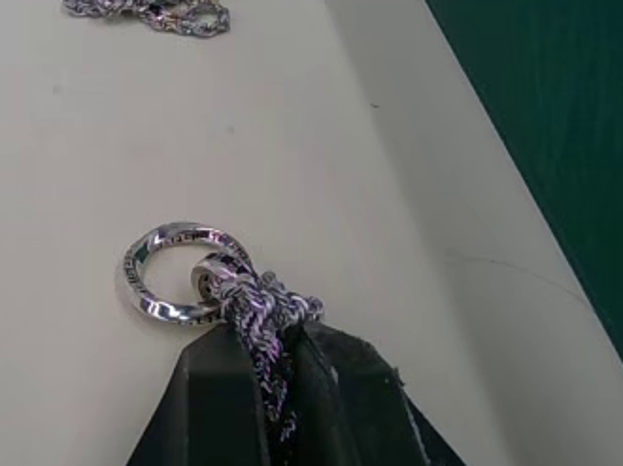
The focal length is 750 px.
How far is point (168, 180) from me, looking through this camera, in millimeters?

Relative to the camera, point (168, 180) sits at a depth of 128 mm.

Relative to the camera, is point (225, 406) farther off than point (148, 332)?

no

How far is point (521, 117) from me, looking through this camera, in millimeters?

The estimated depth of point (521, 117) from the camera is 138 mm.

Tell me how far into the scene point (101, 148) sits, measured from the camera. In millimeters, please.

The camera sees point (101, 148) at a depth of 132 mm.

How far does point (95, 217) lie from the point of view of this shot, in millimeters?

The z-distance from the camera to point (95, 217) is 121 mm.

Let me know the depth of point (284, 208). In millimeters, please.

Point (284, 208) has a depth from the camera of 128 mm.

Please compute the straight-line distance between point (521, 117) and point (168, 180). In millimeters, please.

distance from point (521, 117) to point (168, 180) is roughly 63 mm

